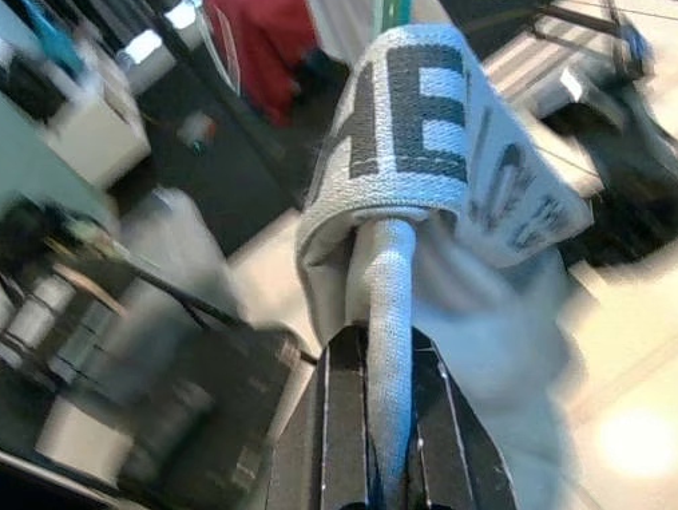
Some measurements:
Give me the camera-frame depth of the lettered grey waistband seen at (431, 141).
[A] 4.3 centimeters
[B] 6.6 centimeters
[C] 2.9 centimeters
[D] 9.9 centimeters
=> [D] 9.9 centimeters
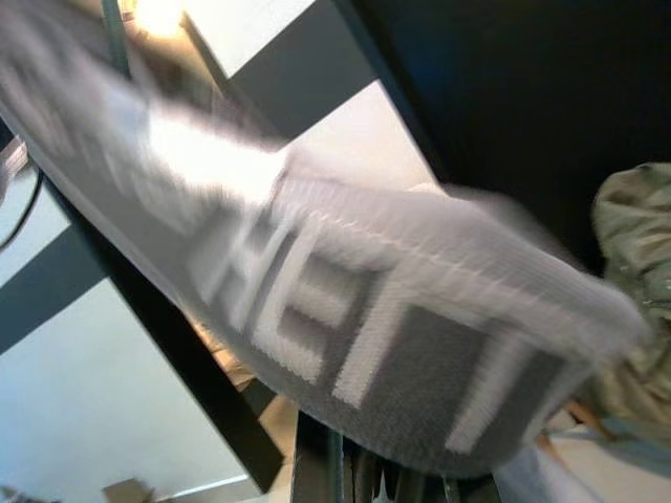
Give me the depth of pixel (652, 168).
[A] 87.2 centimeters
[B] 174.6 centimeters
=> [A] 87.2 centimeters
